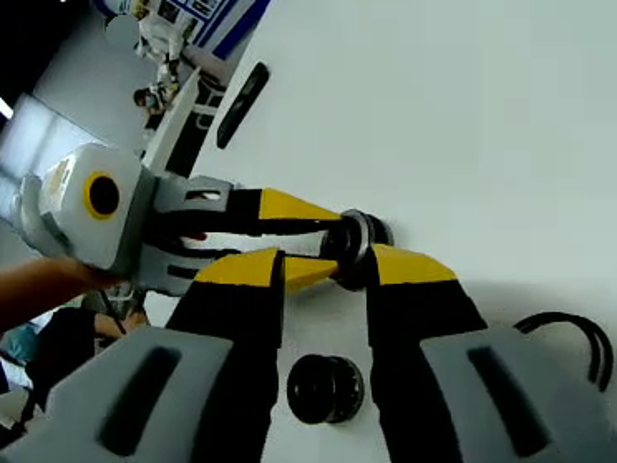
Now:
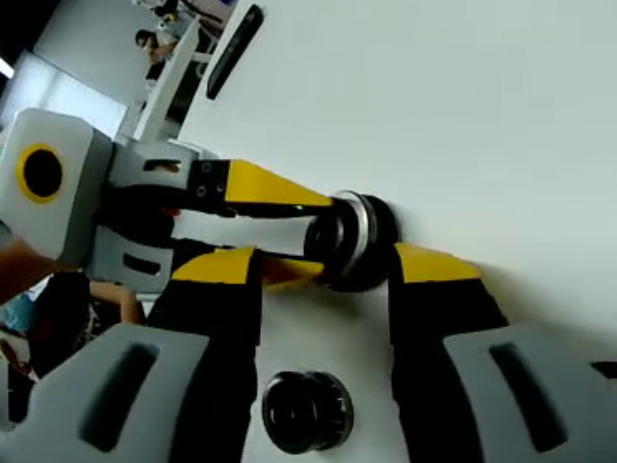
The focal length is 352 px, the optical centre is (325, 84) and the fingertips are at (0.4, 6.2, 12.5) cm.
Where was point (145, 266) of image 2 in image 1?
[187, 273]
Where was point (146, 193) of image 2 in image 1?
[189, 216]
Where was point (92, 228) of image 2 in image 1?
[138, 244]
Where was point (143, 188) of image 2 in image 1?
[186, 212]
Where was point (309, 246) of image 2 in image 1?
[324, 249]
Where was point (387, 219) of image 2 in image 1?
[381, 231]
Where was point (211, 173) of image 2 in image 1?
[246, 199]
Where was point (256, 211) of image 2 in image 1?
[281, 228]
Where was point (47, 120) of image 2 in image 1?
[105, 152]
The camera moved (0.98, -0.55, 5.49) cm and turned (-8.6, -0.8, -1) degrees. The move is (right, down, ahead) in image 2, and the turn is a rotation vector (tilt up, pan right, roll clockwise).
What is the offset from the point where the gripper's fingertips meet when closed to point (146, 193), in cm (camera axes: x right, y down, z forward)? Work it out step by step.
Same point in image 1: (189, 216)
Lens distortion: too large to triangulate
Depth by eye ~ 15.4 cm
Right of the camera ~ -8.9 cm
Down from the camera ~ 5.5 cm
From the fingertips = (right, down, depth) - fingertips = (-8.9, 5.5, 15.4) - (0.4, 6.2, 12.5) = (-9.3, -0.7, 2.9) cm
Would closing now pinch that exact spot? no
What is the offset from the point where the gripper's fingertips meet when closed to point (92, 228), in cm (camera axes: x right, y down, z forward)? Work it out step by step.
Same point in image 1: (138, 244)
Lens distortion: too large to triangulate
Depth by eye ~ 13.9 cm
Right of the camera ~ -11.9 cm
Down from the camera ~ 7.3 cm
From the fingertips = (right, down, depth) - fingertips = (-11.9, 7.3, 13.9) - (0.4, 6.2, 12.5) = (-12.3, 1.1, 1.4) cm
Would closing now pinch that exact spot? no
